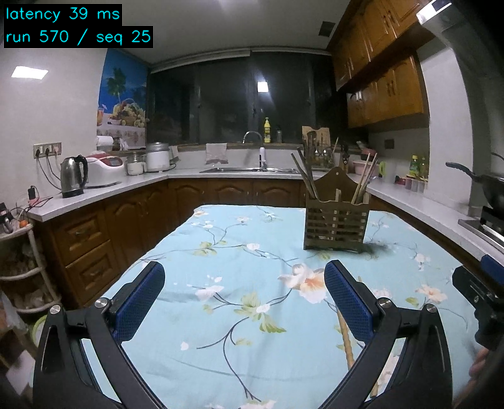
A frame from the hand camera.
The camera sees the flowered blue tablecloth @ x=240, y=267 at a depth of 34.8 cm.
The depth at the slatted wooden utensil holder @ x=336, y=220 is 38.0 cm.
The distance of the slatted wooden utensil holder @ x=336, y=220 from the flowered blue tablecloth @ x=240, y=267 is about 22.4 cm.
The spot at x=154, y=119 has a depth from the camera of 210.6 cm.
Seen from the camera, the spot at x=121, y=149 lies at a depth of 155.9 cm.
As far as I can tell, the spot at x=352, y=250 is 38.7 cm from the camera.
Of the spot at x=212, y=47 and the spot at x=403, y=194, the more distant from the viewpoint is the spot at x=212, y=47.
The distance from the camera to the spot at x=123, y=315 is 6.0 cm.
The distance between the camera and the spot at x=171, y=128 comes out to 211.5 cm.
